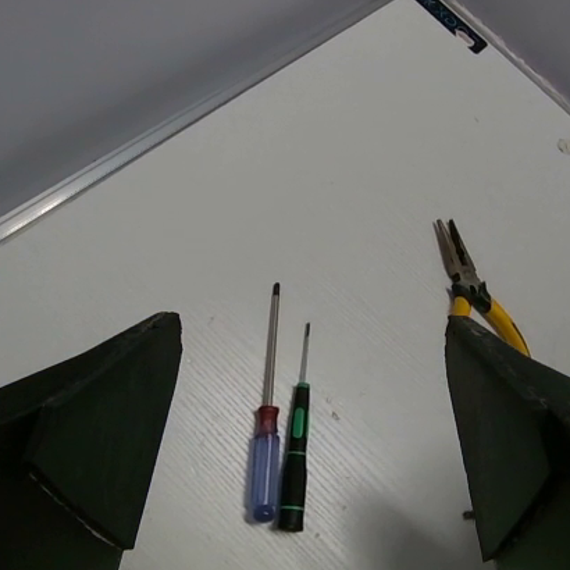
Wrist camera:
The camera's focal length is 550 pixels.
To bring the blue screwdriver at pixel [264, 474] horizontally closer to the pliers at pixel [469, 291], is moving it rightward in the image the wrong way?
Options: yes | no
no

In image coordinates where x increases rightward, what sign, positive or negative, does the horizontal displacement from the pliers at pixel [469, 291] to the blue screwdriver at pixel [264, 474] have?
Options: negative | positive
negative

